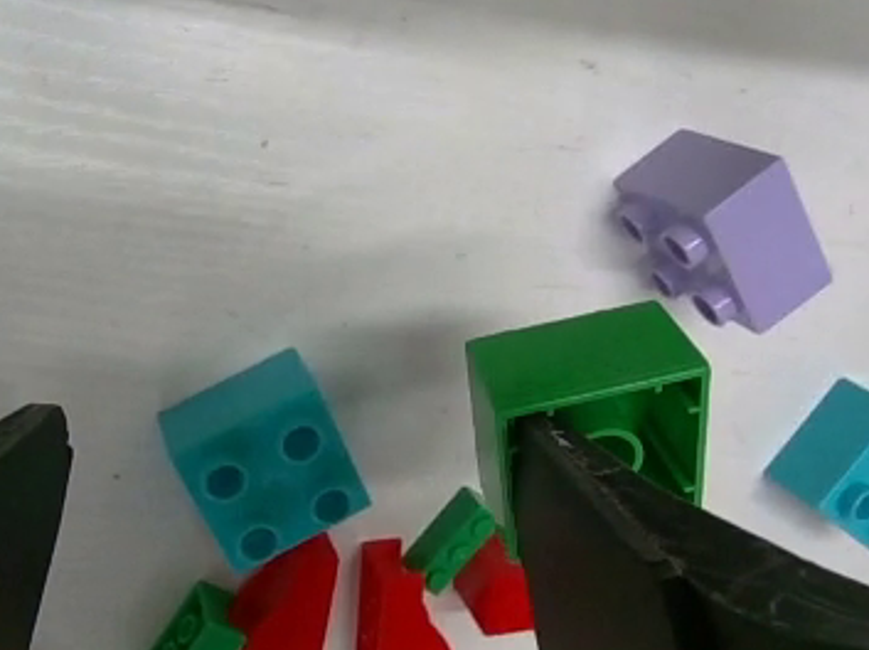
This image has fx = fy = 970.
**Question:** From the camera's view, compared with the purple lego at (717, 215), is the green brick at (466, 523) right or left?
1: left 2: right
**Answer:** 1

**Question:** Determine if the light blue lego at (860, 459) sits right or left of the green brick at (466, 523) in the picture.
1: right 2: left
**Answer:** 1

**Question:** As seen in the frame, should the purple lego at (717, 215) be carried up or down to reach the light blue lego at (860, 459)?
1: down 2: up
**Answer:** 1

